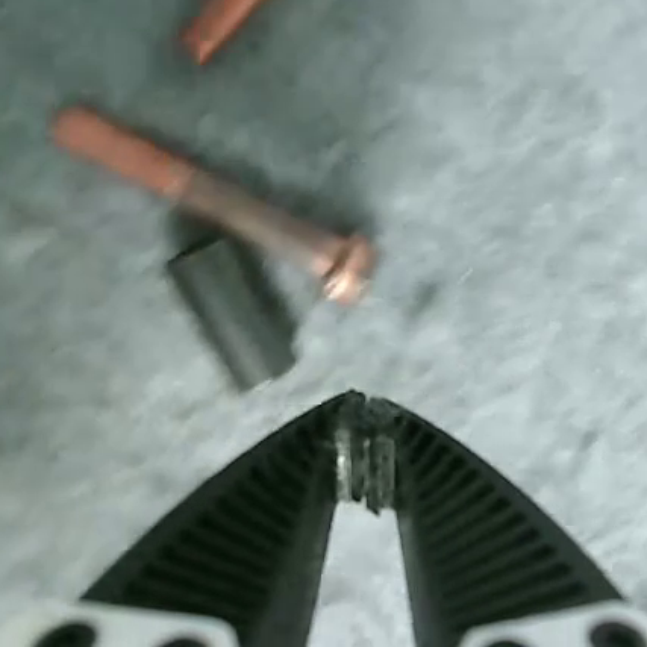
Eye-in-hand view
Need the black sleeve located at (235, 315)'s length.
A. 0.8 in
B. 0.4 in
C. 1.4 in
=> C
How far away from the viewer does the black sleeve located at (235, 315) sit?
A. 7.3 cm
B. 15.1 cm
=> B
